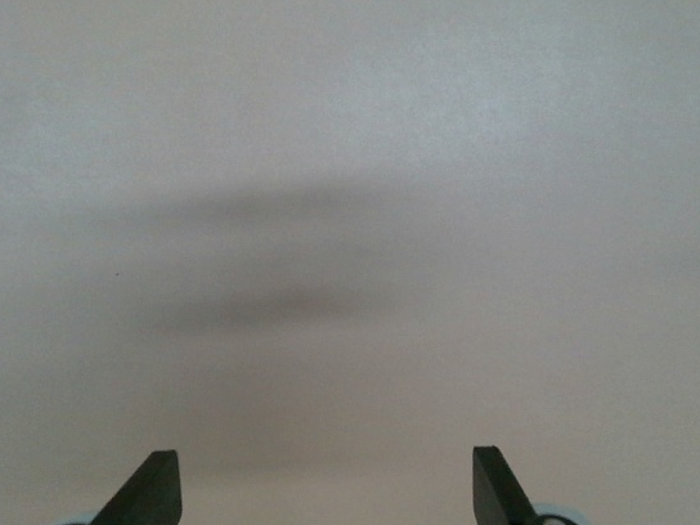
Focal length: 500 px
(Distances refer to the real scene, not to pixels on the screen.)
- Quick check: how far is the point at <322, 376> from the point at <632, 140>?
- 39.0 centimeters.
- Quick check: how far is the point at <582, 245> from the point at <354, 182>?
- 23.5 centimeters.
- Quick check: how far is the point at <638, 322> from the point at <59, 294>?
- 61.2 centimeters.
